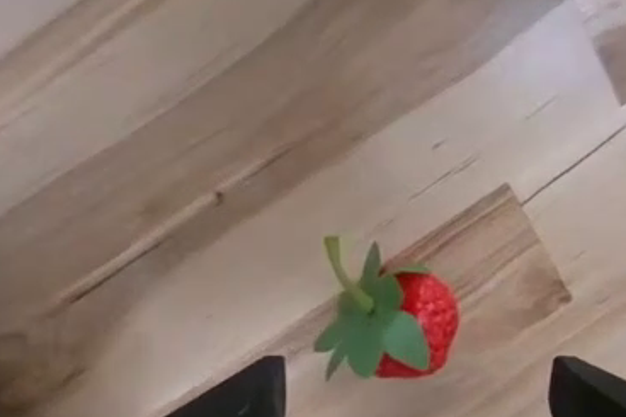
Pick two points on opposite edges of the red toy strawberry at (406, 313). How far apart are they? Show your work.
Physical size ≈ 3.4 cm
Opposite edges: (339, 307), (458, 319)
Size in the image = √((458 - 339)² + (319 - 307)²) = 120 px
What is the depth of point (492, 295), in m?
0.168
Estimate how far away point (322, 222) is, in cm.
15.6
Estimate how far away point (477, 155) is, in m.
0.157
